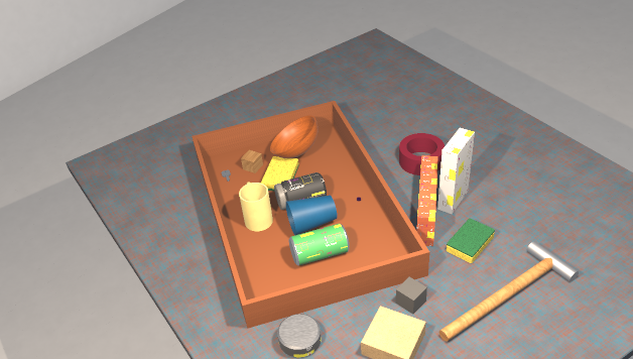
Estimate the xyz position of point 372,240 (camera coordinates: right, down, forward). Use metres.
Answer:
(0.127, 0.139, 1.492)

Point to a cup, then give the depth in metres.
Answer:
(310, 213), 1.478 metres

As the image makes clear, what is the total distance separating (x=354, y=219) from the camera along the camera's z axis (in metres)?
1.548

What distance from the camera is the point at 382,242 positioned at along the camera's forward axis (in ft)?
4.873

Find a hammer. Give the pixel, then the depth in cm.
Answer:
(511, 289), 133.6 cm

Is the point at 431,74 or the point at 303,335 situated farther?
the point at 431,74

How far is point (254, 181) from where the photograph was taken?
5.505ft

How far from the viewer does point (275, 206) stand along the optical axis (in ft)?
5.251

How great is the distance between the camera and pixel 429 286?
4.542ft

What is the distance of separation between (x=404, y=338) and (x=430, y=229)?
0.935 ft

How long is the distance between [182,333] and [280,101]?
0.843 m

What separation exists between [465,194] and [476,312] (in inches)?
14.43

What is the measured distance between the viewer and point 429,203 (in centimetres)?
144.7

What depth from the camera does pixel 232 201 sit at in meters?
1.625

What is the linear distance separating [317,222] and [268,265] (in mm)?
148

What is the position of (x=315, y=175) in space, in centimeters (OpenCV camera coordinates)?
(-0.1, -0.8, 156.9)

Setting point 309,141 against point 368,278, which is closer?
point 368,278

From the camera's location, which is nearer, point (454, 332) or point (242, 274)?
point (454, 332)

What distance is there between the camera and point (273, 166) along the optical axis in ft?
5.502

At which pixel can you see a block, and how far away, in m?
(411, 294), 1.316 m
